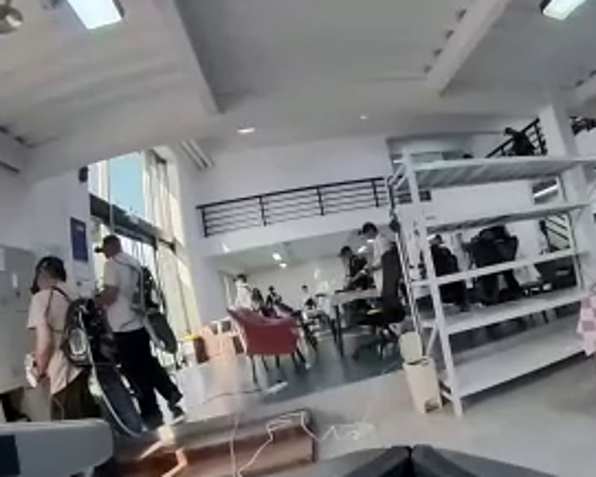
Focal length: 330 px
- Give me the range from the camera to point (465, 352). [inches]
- Around 104.0 in.
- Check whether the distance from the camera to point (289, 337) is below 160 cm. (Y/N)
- N
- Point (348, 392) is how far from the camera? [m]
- Roughly 2.482 m.
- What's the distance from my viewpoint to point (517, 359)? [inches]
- The depth is 81.8 in.
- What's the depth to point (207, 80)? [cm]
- Its depth is about 257.2 cm.
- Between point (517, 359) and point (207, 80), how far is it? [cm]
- Roughly 323.9 cm.
